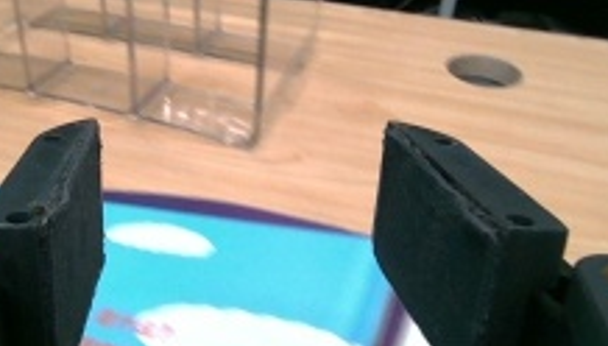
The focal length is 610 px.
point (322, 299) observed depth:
18.4 cm
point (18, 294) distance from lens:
7.0 cm
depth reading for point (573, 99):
43.1 cm
